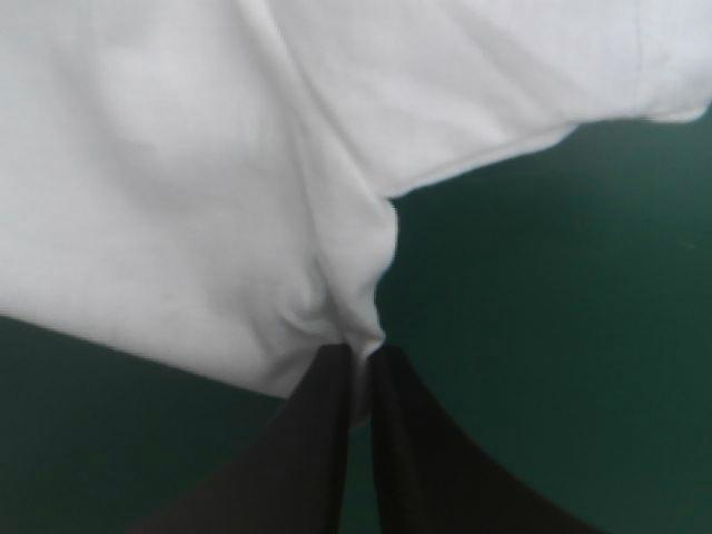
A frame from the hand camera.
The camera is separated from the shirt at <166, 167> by 124 millimeters.
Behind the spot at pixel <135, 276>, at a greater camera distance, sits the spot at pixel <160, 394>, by 21 millimeters.
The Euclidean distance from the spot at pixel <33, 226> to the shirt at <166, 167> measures 36 millimeters.
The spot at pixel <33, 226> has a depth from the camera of 130 millimeters.
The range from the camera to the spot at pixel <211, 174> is 125 millimeters.
